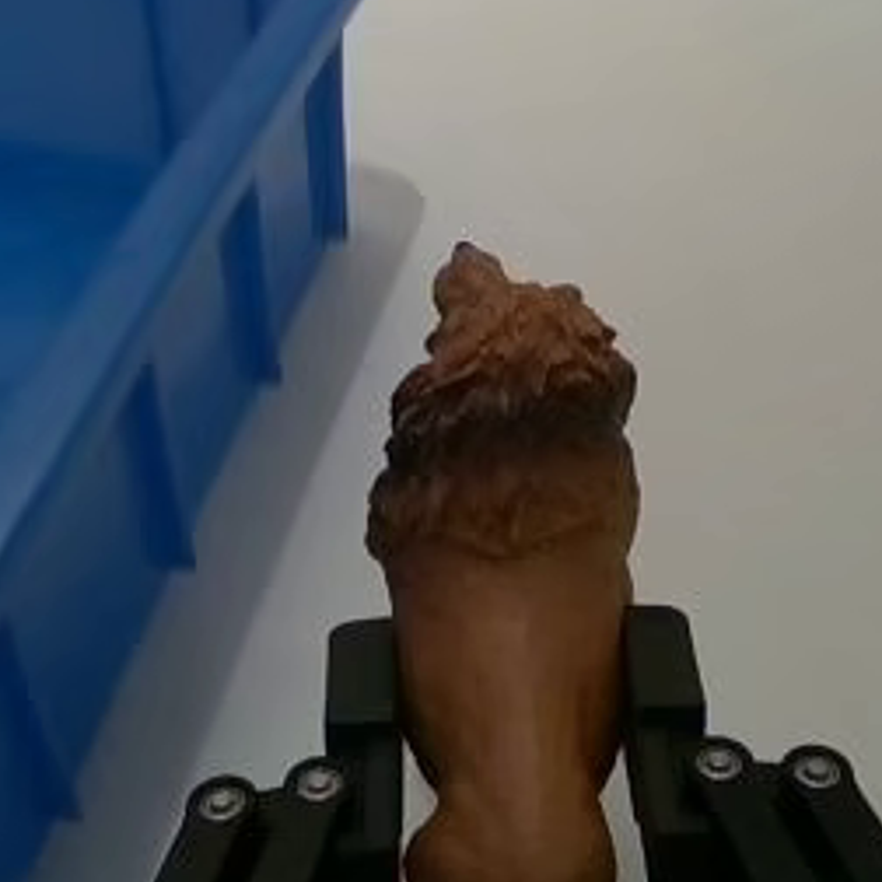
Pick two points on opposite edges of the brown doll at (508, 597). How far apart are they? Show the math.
Actual size ≈ 2.9 cm
Endpoints: (391, 592), (628, 604)
Size in pixels = √((628 - 391)² + (604 - 592)²) = 237 px
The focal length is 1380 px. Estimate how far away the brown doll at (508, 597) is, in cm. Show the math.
Depth = focal length · actual size / size in pixels = 1380 · 2.9 / 237 = 16.9 cm
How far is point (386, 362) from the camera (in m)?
0.28
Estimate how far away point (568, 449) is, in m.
0.17
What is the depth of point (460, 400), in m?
0.17
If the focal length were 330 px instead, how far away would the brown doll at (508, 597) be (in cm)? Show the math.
Depth = focal length · actual size / size in pixels = 330 · 2.9 / 237 = 4.0 cm
